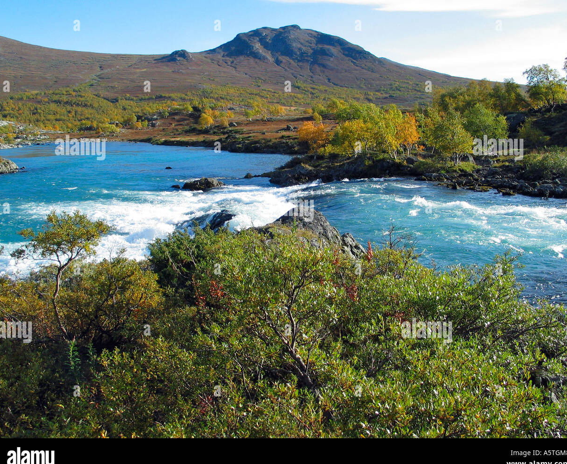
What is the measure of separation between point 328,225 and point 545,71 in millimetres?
75189

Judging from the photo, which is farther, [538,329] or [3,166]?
[3,166]

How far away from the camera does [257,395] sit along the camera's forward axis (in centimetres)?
816

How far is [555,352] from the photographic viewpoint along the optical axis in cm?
1013

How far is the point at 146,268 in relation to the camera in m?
18.1

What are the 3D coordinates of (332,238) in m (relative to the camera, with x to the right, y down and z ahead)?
(3.08, 0.40, 23.78)

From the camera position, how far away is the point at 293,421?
621cm

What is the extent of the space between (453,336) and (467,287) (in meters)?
1.49

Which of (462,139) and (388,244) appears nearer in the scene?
(388,244)

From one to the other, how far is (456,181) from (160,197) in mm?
36871

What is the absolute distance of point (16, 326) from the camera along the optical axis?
12037 millimetres

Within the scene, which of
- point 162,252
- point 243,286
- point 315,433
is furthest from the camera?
point 162,252

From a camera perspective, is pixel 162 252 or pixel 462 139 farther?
pixel 462 139

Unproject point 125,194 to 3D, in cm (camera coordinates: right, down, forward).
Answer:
(-1962, -470, 4718)

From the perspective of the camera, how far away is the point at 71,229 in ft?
38.2

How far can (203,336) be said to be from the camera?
8.31 metres

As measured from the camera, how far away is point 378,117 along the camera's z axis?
62.6 metres

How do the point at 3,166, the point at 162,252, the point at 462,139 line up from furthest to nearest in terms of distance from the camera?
the point at 3,166 > the point at 462,139 > the point at 162,252

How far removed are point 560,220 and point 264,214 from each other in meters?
25.1

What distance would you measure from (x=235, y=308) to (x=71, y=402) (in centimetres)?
381

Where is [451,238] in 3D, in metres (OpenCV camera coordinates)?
(12.41, 0.50, 27.62)

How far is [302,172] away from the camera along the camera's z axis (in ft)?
188

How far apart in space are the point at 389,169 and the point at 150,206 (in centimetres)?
3564
